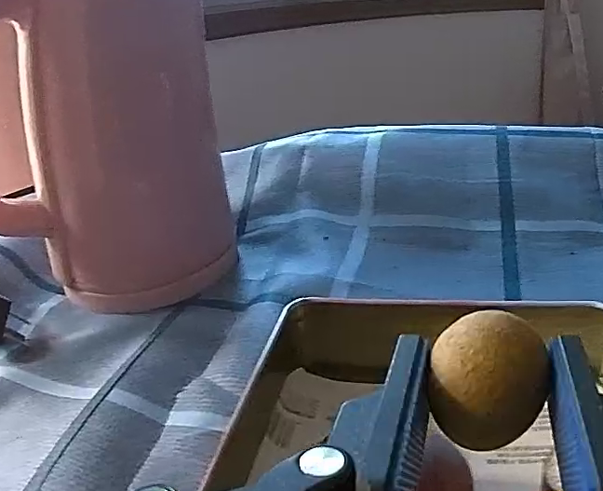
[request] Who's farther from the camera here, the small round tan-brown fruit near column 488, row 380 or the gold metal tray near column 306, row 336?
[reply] the gold metal tray
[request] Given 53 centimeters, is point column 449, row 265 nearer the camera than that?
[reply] yes
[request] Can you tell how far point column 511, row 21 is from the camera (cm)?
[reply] about 203.0 centimeters
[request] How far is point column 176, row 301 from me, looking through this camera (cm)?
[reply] about 36.5 centimeters
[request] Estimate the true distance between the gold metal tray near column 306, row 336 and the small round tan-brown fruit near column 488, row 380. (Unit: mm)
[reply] about 174 millimeters
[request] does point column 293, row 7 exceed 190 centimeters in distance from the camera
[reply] no
